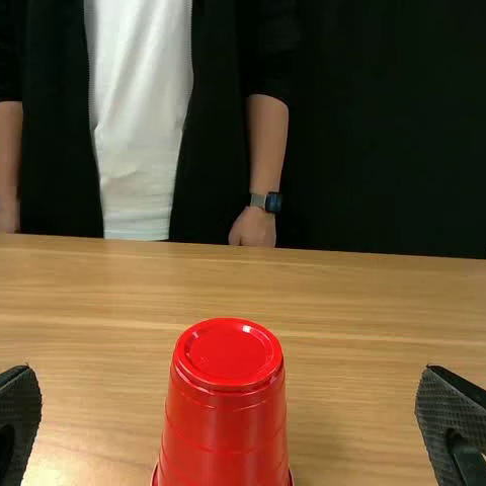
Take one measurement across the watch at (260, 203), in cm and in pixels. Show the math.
Actual size ≈ 5.5 cm
Opposite edges: (249, 203), (281, 203)
Size in pixels = 281 - 249 = 32 px
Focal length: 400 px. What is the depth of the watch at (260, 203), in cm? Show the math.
Depth = focal length * actual size / size in pixels = 400 * 5.5 / 32 = 68.8 cm
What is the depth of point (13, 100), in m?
0.692
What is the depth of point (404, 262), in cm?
60.9
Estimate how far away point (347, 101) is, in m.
0.738
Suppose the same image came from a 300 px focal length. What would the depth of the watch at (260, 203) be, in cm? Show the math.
Depth = focal length * actual size / size in pixels = 300 * 5.5 / 32 = 51.6 cm
